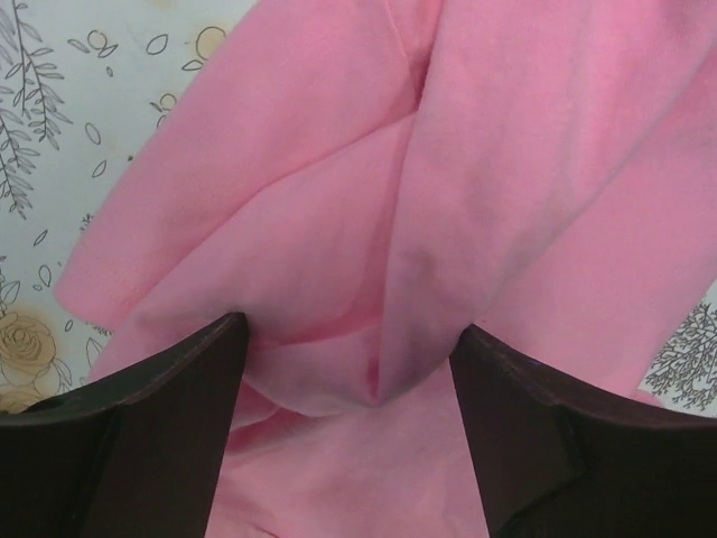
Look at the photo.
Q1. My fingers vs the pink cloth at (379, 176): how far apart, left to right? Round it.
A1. Right 1 cm

